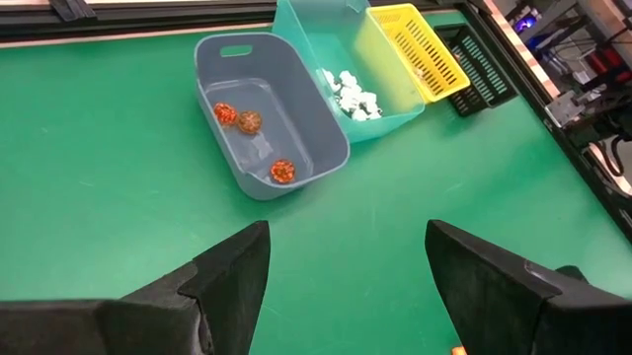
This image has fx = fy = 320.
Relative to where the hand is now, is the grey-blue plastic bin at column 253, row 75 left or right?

Pretty sure it's left.

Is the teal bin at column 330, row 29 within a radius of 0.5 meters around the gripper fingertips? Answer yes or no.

Yes

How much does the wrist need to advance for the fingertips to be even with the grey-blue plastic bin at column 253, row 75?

Approx. 266 millimeters.

